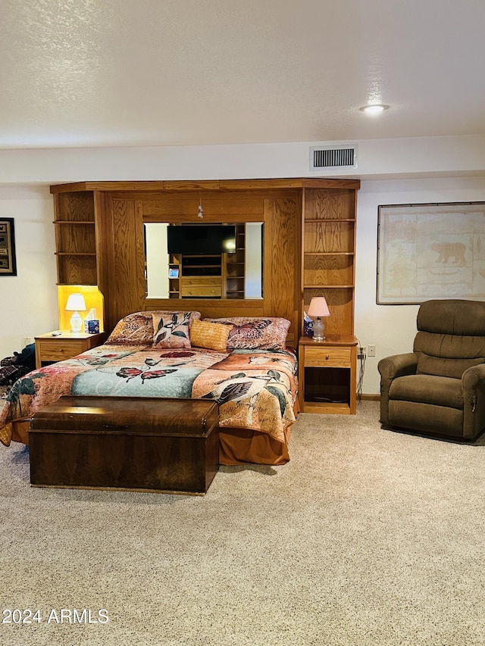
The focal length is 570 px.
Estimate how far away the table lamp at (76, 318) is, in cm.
578.5
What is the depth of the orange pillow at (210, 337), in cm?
523.4
